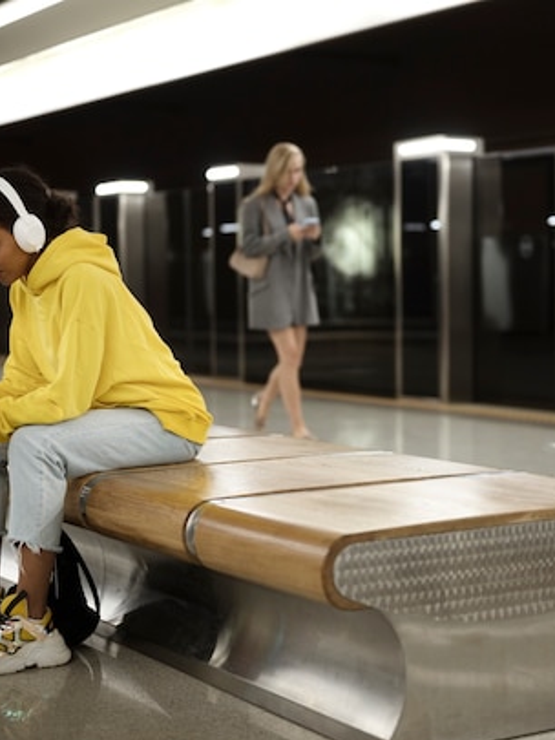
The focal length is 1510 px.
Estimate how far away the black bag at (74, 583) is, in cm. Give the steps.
Edge pixels: (61, 533), (85, 641)
True size: about 32.7 cm
Size in the image = sqrt((85 - 61)^2 + (641 - 533)^2) = 111 px
Depth = focal length * true size / size in the image = 1510 * 32.7 / 111 = 444.8 cm
